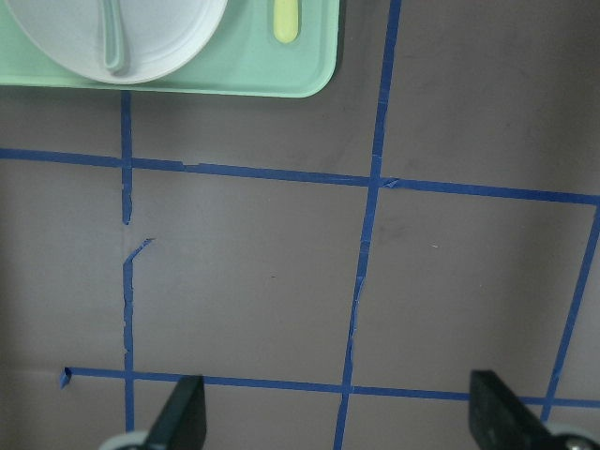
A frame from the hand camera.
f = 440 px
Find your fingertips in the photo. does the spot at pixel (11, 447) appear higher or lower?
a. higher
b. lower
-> b
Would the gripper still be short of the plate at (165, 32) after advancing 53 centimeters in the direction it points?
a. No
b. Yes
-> a
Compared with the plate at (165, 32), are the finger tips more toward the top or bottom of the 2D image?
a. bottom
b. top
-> a
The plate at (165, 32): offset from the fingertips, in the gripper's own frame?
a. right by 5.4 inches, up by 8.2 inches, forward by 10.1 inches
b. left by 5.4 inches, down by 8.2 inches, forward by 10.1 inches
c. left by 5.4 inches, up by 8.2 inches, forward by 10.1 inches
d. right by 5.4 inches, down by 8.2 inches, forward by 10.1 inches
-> c
